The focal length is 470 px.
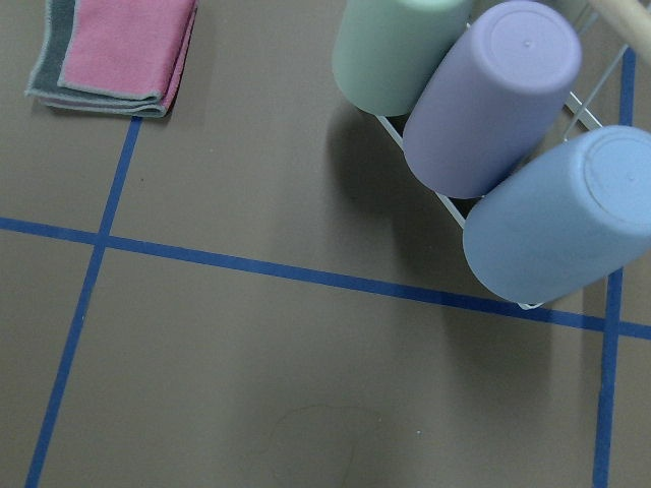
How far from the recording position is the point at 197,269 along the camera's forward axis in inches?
14.79

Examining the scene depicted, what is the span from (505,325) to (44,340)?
14.16 inches

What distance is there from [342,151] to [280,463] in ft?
0.797

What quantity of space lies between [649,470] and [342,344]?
22.4 centimetres

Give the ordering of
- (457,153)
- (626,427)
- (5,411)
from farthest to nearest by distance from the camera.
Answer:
(5,411)
(626,427)
(457,153)

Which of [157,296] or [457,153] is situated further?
[157,296]

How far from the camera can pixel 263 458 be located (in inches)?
13.45

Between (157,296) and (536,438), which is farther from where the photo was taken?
(157,296)

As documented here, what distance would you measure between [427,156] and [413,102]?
4.7 cm

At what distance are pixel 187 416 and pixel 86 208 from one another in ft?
0.630

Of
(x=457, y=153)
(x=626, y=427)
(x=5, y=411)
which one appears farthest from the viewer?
(x=5, y=411)

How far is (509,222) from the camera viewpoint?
0.242 m

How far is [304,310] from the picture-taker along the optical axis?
361 millimetres

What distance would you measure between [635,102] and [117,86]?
42.6cm

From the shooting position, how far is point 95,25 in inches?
16.47

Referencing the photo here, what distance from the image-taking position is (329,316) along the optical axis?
35.8 centimetres

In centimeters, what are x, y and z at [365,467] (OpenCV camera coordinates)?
(2.8, 16.0, 33.4)

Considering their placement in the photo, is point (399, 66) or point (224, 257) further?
point (224, 257)

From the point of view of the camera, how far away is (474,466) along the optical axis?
32.7cm

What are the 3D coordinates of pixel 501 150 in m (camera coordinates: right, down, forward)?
(0.093, -0.048, 0.247)

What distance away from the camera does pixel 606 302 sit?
1.116 feet

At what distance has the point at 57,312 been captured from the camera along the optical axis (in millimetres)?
380

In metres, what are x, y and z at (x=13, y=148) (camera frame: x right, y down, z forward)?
(-0.277, -0.083, 0.416)
